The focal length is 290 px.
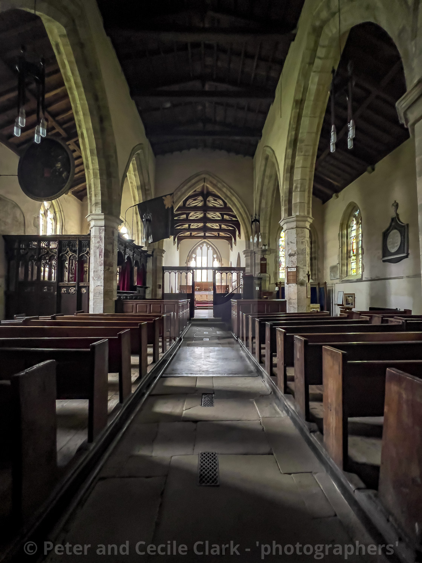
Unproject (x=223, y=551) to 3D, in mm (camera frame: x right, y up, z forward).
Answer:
(45, -962, 1017)

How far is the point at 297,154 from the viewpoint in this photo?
6590 millimetres

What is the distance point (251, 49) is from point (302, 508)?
28.4 ft

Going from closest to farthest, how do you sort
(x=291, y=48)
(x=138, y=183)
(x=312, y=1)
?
1. (x=312, y=1)
2. (x=291, y=48)
3. (x=138, y=183)

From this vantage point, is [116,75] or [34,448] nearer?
[34,448]

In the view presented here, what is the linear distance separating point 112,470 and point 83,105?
643cm

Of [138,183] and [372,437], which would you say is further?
[138,183]

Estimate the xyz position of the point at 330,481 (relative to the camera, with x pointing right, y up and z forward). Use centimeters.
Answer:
(58, -96, 137)

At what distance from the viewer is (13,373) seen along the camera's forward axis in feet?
5.71

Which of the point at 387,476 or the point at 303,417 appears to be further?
the point at 303,417

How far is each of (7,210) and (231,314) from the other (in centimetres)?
661

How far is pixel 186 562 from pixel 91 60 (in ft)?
23.2

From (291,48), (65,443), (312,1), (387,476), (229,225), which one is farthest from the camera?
(229,225)

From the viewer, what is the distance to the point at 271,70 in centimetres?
744

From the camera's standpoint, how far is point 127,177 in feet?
33.7

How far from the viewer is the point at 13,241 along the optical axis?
7082 mm

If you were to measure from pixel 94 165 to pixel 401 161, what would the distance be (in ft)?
25.0

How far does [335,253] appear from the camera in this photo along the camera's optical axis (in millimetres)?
11078

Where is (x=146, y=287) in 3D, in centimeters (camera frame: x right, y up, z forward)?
(-238, -22, 1051)

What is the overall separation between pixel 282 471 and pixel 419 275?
736 cm

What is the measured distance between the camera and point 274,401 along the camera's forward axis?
2439mm

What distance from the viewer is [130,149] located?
784 centimetres

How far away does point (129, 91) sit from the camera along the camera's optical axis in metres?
7.79
